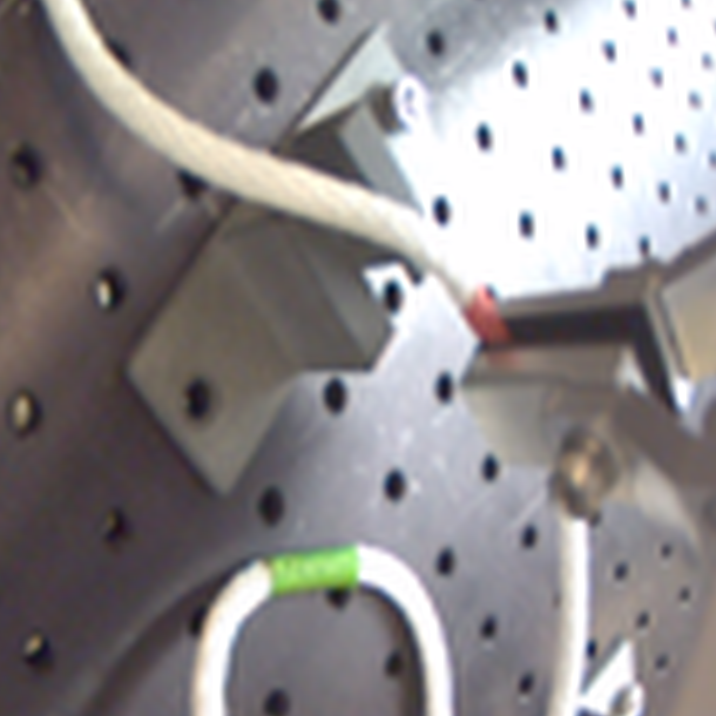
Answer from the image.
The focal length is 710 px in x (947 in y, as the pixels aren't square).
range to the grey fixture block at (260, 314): 14 cm
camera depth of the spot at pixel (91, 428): 13 cm
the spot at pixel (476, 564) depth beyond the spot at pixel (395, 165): 5 cm
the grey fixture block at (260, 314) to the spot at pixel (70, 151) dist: 5 cm
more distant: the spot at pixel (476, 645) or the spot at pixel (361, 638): the spot at pixel (476, 645)
